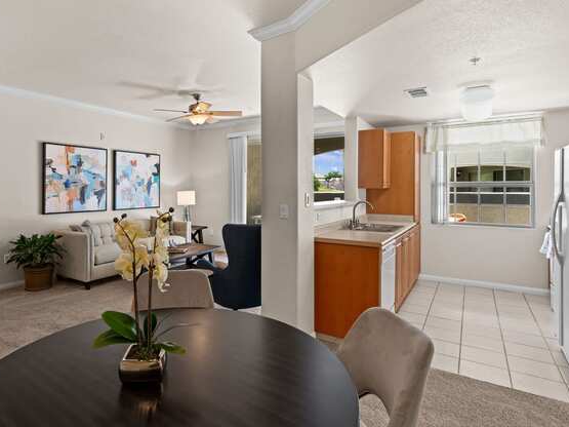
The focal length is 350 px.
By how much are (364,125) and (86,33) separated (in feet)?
11.4

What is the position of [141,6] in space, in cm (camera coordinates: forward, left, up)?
(248, 102, 147)

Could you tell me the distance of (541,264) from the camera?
462 cm

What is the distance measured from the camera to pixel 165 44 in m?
3.12

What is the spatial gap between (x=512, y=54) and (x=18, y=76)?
4.91 metres

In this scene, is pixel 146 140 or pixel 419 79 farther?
pixel 146 140

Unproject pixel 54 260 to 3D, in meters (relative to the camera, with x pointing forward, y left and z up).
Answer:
(4.74, 3.16, -0.64)

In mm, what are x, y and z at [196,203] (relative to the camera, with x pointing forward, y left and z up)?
(7251, 1830, 200)

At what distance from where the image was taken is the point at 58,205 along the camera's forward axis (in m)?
4.92

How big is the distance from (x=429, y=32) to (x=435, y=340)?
2.47m

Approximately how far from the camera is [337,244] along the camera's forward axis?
120 inches

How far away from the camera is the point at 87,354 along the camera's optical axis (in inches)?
43.9

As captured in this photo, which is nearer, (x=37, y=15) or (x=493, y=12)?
(x=493, y=12)

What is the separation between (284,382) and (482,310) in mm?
3743

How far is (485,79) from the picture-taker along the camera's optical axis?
10.8 feet

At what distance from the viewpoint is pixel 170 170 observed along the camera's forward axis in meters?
6.77

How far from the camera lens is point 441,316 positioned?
3774 mm

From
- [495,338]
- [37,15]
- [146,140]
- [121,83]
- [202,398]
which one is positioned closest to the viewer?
[202,398]

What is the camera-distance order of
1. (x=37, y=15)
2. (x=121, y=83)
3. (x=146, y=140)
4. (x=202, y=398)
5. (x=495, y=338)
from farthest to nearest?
(x=146, y=140), (x=121, y=83), (x=495, y=338), (x=37, y=15), (x=202, y=398)

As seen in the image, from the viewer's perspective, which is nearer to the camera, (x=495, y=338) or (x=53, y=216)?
(x=495, y=338)

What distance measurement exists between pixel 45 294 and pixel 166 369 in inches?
165

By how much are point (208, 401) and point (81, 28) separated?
3.10 m

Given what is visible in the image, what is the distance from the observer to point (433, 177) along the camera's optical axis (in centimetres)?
524
